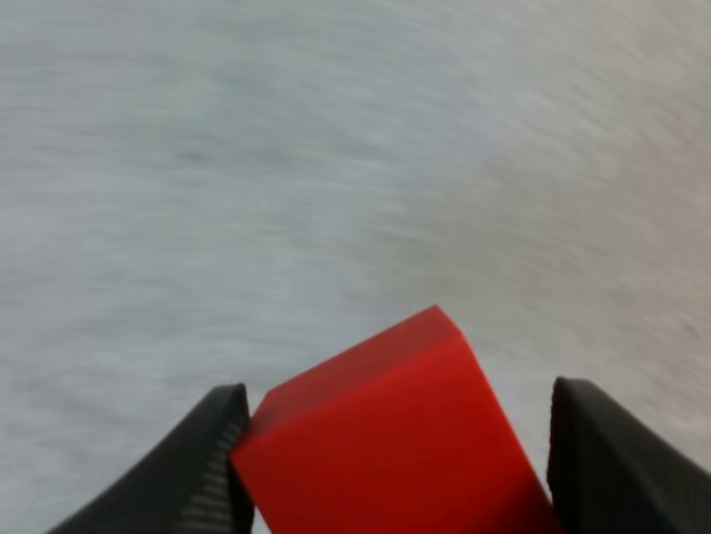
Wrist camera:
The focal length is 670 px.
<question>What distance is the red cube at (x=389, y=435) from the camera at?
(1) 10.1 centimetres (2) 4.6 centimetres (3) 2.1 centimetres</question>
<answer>1</answer>
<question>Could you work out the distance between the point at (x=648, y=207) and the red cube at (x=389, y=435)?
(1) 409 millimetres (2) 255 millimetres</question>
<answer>2</answer>
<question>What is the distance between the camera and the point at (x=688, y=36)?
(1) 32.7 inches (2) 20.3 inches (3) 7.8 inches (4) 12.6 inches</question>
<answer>4</answer>
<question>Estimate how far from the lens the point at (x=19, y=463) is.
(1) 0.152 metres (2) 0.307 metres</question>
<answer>2</answer>
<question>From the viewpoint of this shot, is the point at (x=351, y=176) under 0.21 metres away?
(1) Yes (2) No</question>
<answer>2</answer>
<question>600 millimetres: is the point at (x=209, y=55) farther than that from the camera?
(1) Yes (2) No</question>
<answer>2</answer>
